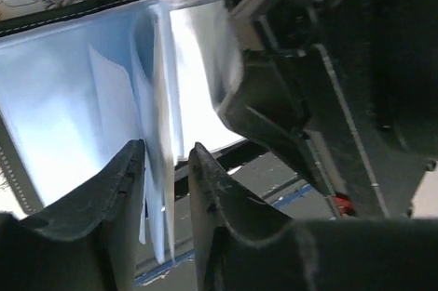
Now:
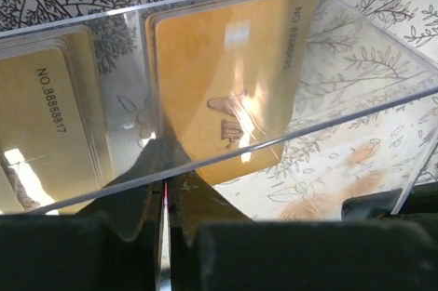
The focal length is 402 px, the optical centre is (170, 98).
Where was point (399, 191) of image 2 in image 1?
moved
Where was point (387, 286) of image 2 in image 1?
on the gripper
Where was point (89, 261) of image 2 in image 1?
on the gripper
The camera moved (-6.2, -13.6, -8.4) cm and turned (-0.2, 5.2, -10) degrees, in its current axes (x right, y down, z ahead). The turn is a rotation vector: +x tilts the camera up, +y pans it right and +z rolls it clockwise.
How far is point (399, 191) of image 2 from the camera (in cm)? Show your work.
Same point in image 1: it moved, so can't triangulate
Estimated depth ~ 12.6 cm
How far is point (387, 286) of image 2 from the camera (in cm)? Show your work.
Same point in image 1: it moves with the camera, so can't triangulate
Estimated depth ~ 3.0 cm
